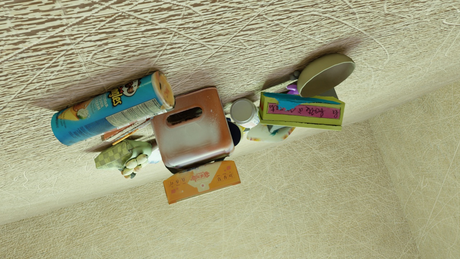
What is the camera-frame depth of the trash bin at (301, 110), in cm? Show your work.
Edges: (259, 111), (344, 109)
True size across the view ≈ 29.4 cm
Size in the image = √((344 - 259)² + (111 - 109)²) = 85 px
Focal length ≈ 330 px
Distance from the camera = focal length · true size / size in the image = 330 · 29.4 / 85 = 114.1 cm
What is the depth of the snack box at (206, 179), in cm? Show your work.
Edges: (164, 190), (237, 169)
True size across the view ≈ 20.9 cm
Size in the image = √((237 - 164)² + (190 - 169)²) = 76 px
Distance from the camera = focal length · true size / size in the image = 330 · 20.9 / 76 = 90.7 cm
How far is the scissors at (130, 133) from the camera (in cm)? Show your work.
Edges: (112, 145), (150, 120)
True size across the view ≈ 12.1 cm
Size in the image = √((150 - 112)² + (145 - 120)²) = 45 px
Distance from the camera = focal length · true size / size in the image = 330 · 12.1 / 45 = 88.7 cm
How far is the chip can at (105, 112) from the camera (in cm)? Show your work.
Edges: (54, 135), (171, 87)
True size across the view ≈ 23.9 cm
Size in the image = √((171 - 54)² + (135 - 87)²) = 126 px
Distance from the camera = focal length · true size / size in the image = 330 · 23.9 / 126 = 62.6 cm
